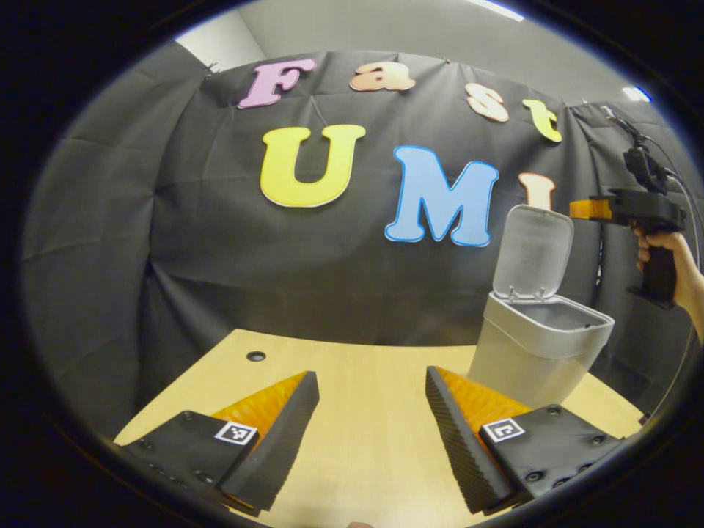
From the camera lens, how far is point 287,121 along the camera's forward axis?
1.852 feet

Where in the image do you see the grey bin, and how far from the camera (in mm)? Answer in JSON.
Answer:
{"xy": [538, 345], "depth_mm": 237}

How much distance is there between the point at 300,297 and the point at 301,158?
0.460 m

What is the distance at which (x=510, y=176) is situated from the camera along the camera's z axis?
23.42 inches

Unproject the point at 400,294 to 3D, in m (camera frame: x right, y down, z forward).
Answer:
(0.141, 0.102, 0.678)

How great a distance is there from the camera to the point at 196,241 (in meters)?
0.638

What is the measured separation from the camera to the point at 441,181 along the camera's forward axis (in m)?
0.607

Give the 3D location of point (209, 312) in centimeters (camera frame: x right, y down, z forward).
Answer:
(-49.9, 18.9, 69.6)

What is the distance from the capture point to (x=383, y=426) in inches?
14.63

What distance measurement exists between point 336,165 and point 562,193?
840 millimetres

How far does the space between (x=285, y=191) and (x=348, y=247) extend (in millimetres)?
254

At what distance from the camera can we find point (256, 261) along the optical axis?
656 millimetres

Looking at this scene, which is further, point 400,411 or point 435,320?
point 435,320

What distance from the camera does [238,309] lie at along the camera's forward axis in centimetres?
69.2

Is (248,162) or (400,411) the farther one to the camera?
(248,162)

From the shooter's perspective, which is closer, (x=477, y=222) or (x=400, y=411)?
(x=400, y=411)

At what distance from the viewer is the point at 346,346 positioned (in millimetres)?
705

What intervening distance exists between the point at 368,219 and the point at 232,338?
59.9 cm
